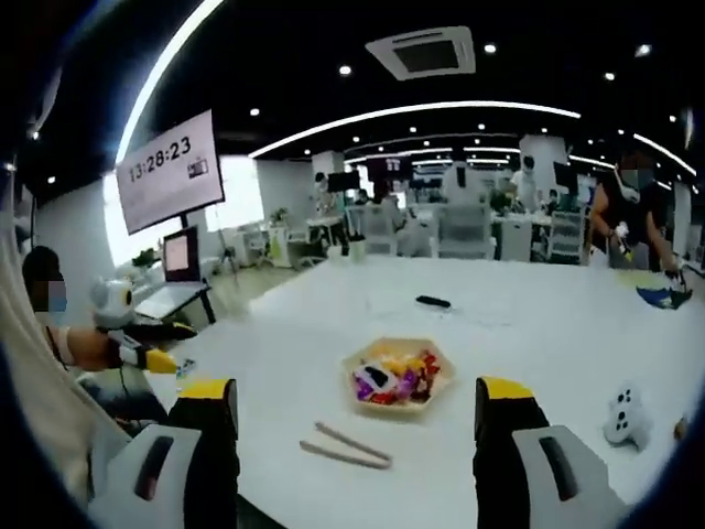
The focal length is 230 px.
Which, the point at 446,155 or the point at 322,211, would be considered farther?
the point at 446,155

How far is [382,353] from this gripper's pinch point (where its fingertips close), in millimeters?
377

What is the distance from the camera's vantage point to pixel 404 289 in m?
0.843

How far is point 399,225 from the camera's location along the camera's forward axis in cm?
219.3

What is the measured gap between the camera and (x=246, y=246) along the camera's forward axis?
444.9cm

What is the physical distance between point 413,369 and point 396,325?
21.2 centimetres

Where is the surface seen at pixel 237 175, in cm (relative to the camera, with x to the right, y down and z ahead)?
(-286.6, -233.7, 473.7)

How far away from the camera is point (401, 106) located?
312.1cm

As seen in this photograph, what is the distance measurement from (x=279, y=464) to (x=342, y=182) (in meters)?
4.252

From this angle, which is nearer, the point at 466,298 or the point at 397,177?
the point at 466,298

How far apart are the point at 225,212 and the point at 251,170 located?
1.341m

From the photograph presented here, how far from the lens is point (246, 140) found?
12.843 feet

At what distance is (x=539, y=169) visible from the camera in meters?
3.506

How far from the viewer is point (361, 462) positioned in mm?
259

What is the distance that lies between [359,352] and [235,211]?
5414mm

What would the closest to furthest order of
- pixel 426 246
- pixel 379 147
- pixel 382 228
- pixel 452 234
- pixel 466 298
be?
pixel 466 298
pixel 452 234
pixel 382 228
pixel 426 246
pixel 379 147

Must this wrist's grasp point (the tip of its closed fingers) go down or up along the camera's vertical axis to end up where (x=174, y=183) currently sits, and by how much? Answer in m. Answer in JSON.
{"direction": "up", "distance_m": 0.393}

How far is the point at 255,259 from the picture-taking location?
4.617m

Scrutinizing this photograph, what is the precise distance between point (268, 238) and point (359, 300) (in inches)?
157.72

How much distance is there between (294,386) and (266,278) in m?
3.643

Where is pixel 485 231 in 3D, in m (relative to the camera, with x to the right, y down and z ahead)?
(0.959, -0.306, 1.537)

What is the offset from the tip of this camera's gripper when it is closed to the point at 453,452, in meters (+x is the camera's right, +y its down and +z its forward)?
(0.131, 0.209, 0.118)

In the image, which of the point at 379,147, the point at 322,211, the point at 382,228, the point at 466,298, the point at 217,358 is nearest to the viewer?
the point at 217,358

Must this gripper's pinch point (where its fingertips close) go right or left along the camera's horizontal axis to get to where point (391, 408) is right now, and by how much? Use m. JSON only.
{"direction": "right", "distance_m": 0.045}

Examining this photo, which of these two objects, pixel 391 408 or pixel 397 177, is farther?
pixel 397 177

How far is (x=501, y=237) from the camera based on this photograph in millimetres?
2426

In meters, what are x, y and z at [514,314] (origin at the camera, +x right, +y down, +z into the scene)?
(0.457, 0.121, 0.555)
